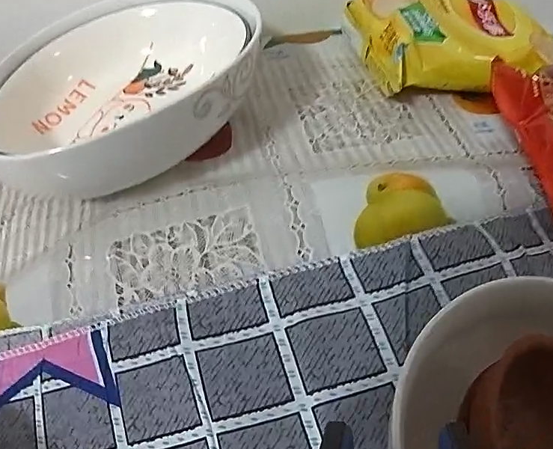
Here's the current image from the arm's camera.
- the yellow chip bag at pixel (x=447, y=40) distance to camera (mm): 292
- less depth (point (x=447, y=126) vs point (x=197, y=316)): point (x=197, y=316)
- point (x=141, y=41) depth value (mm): 334
